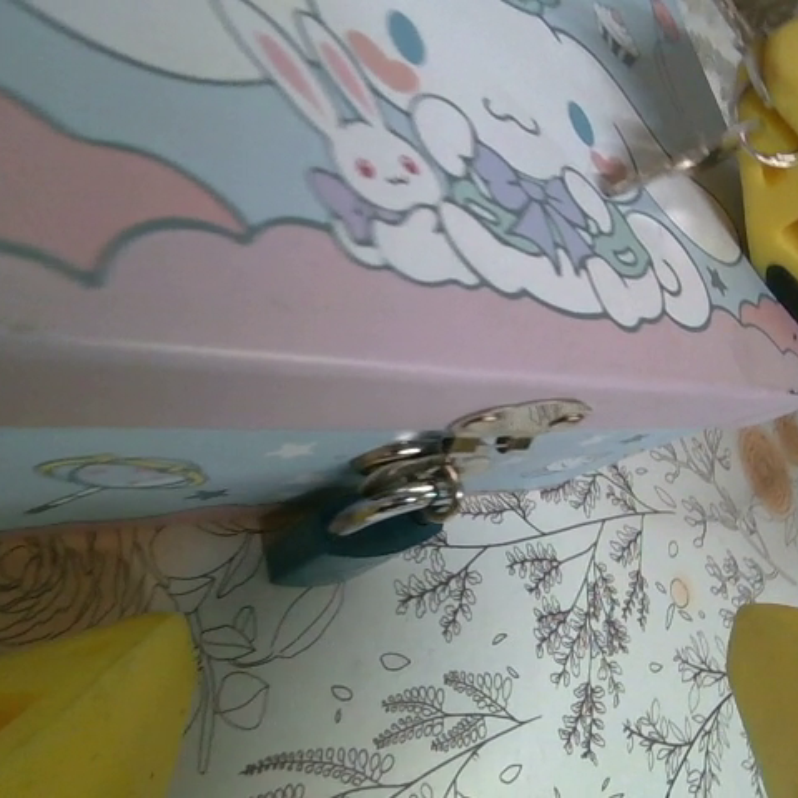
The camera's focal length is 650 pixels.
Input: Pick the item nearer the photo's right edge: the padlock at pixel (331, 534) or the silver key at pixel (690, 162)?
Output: the silver key
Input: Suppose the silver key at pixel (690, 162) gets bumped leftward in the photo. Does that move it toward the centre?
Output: yes
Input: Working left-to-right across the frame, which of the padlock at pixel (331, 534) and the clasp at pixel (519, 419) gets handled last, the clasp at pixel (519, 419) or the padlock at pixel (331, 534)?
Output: the clasp
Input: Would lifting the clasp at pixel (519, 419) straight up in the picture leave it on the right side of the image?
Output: yes
